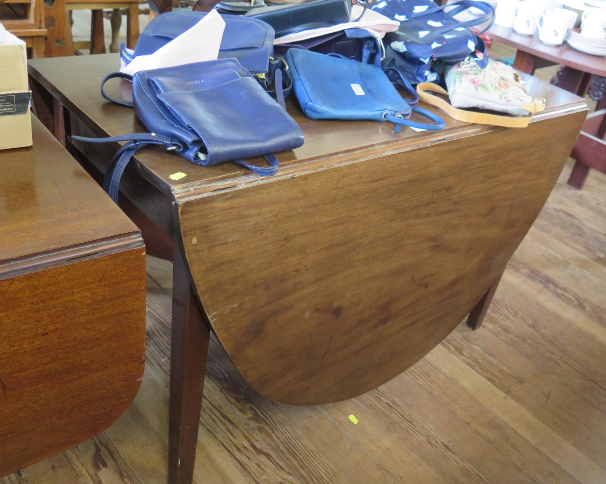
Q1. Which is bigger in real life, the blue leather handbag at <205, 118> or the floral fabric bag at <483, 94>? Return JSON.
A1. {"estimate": "blue leather handbag"}

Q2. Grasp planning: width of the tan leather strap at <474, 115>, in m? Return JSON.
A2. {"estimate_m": 0.02}

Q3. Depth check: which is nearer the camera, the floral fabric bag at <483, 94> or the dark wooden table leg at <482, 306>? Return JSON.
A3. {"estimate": "floral fabric bag"}

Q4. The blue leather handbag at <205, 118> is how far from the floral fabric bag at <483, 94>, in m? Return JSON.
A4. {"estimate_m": 0.63}

